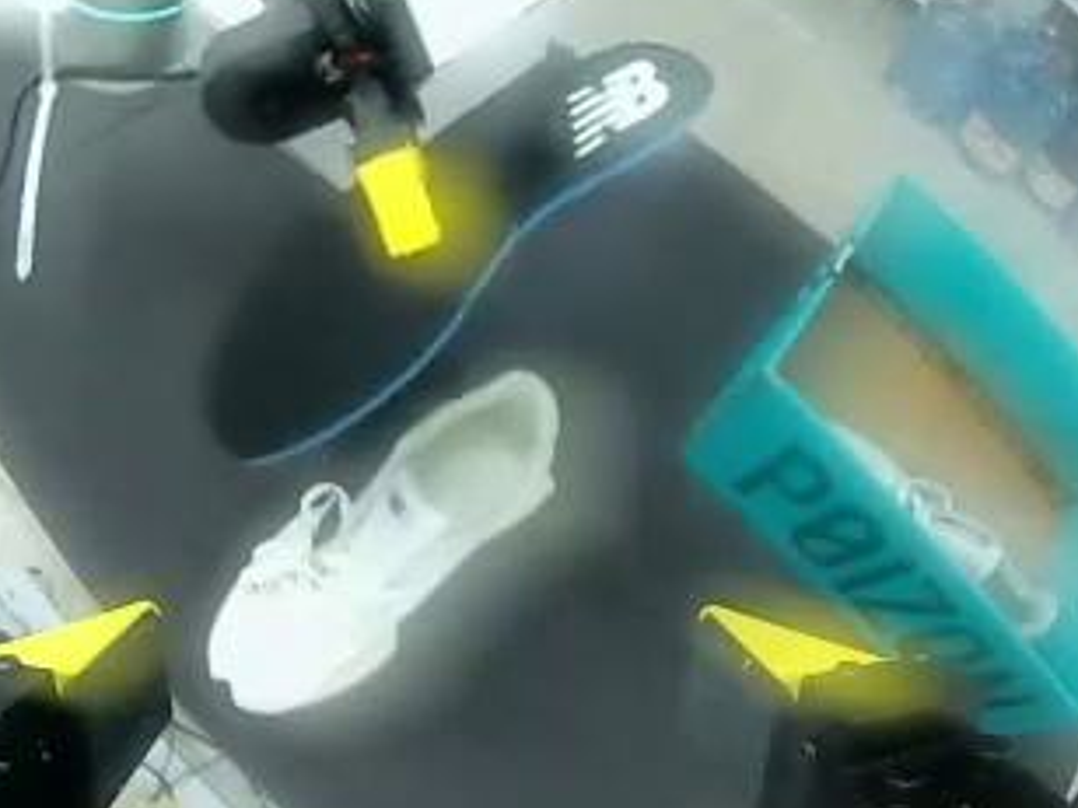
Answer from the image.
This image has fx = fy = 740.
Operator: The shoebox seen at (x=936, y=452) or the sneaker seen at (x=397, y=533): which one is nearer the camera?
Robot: the sneaker
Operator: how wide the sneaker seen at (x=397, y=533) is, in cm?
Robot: 9.5 centimeters
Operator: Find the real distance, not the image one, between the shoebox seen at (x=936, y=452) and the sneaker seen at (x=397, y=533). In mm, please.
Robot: 527 millimeters
